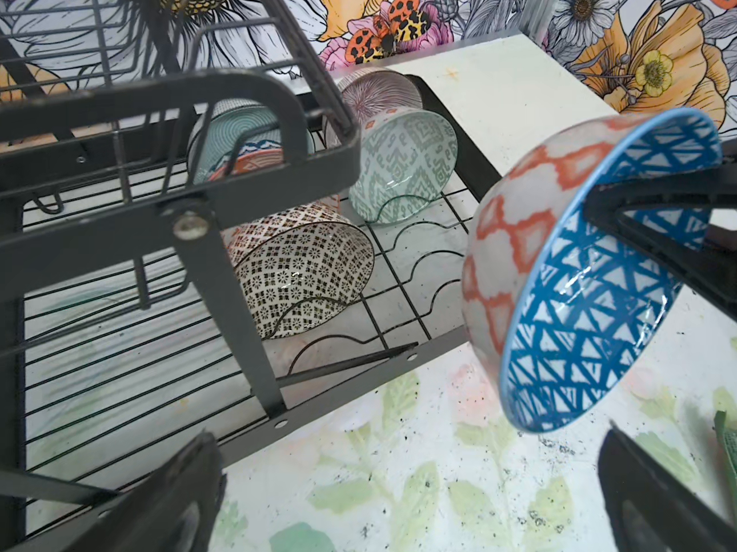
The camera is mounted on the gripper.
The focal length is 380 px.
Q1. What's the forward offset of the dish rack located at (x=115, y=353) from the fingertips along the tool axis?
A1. 17.5 centimeters

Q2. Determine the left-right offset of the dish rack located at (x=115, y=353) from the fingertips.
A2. left by 23.2 centimeters

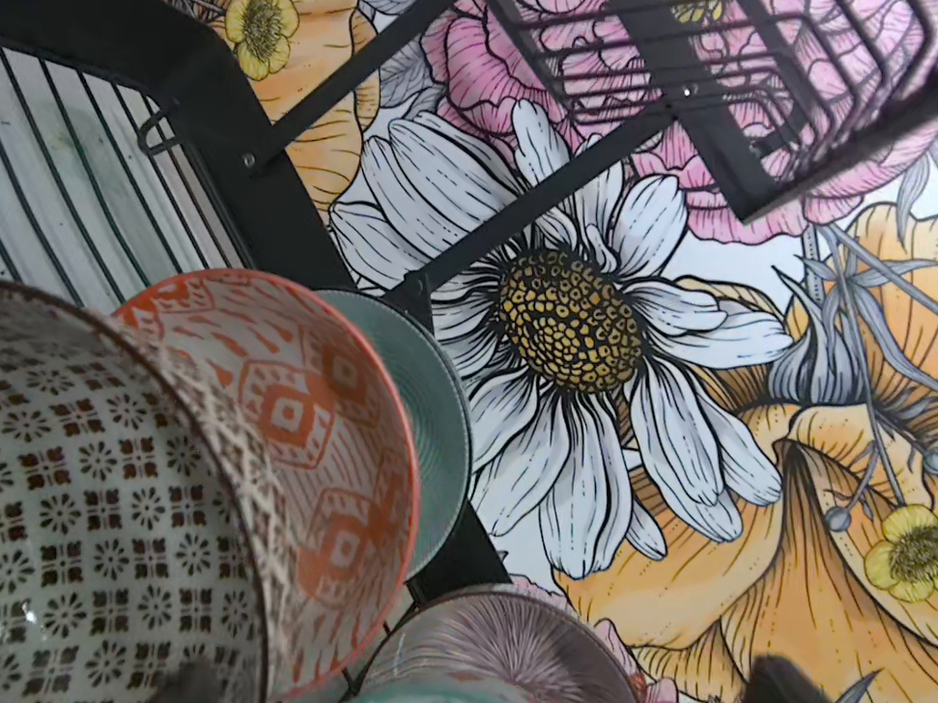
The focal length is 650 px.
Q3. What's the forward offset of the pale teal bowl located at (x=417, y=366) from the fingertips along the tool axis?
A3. 14.7 centimeters

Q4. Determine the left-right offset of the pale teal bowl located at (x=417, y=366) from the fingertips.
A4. left by 2.3 centimeters

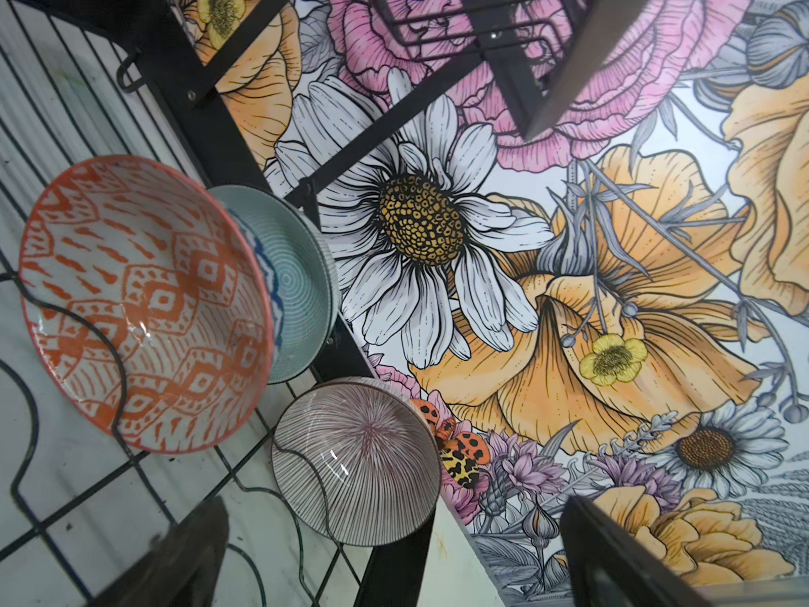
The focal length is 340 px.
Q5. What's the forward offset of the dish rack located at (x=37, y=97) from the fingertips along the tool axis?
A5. 17.3 centimeters

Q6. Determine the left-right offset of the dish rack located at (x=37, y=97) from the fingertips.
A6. left by 20.6 centimeters

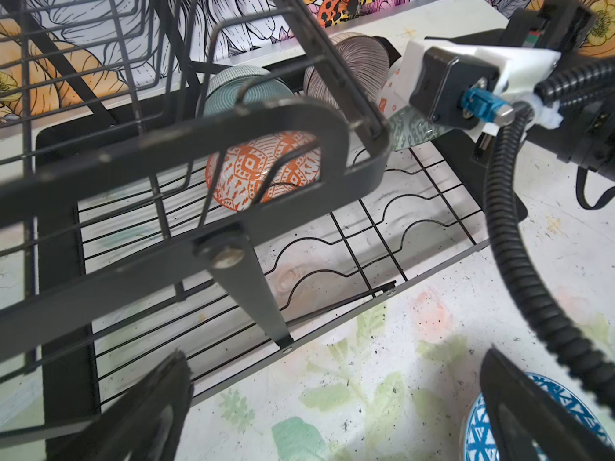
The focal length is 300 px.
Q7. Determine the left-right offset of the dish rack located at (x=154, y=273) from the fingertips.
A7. left by 4.2 centimeters

